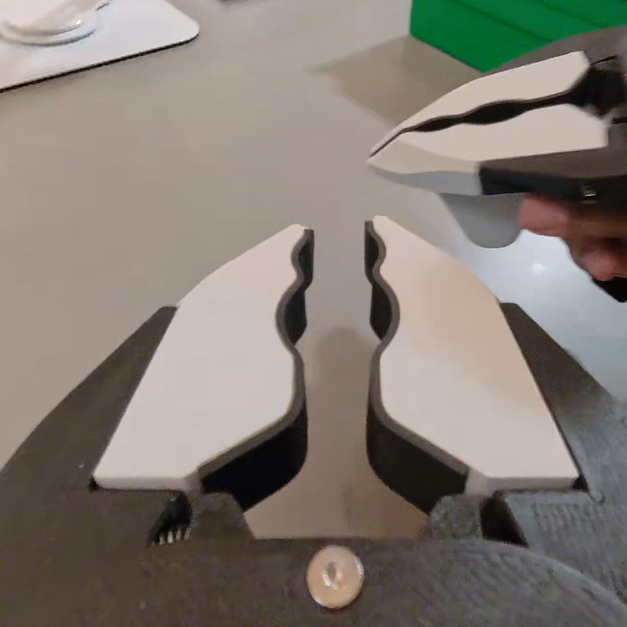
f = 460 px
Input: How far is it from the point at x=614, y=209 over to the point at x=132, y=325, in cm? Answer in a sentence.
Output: The distance of the point at x=614, y=209 from the point at x=132, y=325 is about 22.6 cm.
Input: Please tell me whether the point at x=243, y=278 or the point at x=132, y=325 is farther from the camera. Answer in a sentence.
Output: Comparing the point at x=243, y=278 with the point at x=132, y=325, the object at greater depth is the point at x=132, y=325.
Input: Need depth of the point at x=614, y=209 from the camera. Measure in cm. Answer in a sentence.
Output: The range from the camera to the point at x=614, y=209 is 16.6 cm.
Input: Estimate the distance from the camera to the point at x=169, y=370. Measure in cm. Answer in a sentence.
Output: The estimated depth of the point at x=169, y=370 from the camera is 8.4 cm.
